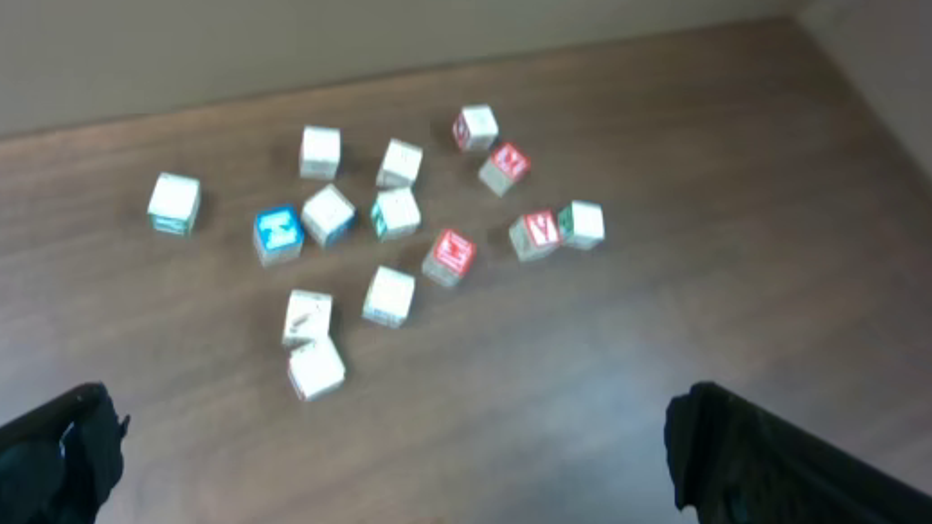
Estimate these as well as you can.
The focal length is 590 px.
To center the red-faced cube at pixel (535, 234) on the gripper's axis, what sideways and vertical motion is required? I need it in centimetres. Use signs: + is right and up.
[+11.5, -17.1]
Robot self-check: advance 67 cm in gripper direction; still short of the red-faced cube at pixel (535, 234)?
Nope
